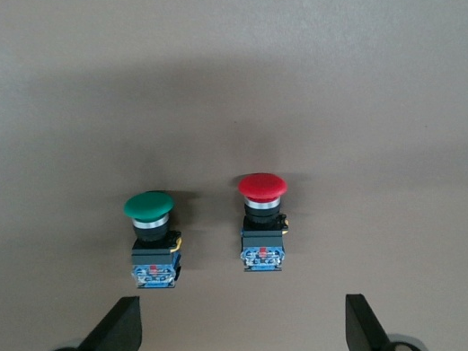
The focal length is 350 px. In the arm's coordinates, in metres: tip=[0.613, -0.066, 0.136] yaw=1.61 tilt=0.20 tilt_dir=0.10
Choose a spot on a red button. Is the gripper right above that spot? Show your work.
Red button: at (262, 222)
Spot straight below the gripper: (249, 203)
Gap right in the picture ≈ 0.011 m
Gap up in the picture ≈ -0.016 m
Picture right, in the arm's axes = (cos(yaw), sin(yaw)) = (cos(1.61), sin(1.61)) = (-0.039, 0.999)
Picture up, in the arm's axes = (-sin(yaw), cos(yaw)) = (-0.999, -0.039)
Move = gap right × picture right + gap up × picture up = 0.011 × (-0.039, 0.999) + (-0.016) × (-0.999, -0.039) = (0.016, 0.012) m
Target = tip + move = (0.613, -0.066) + (0.016, 0.012) = (0.629, -0.054) m
Distance to move = √(0.016² + 0.012²) = 0.02000 m
Lined up (within 0.02 m)? 0.02000 ≥ 0.02, so no
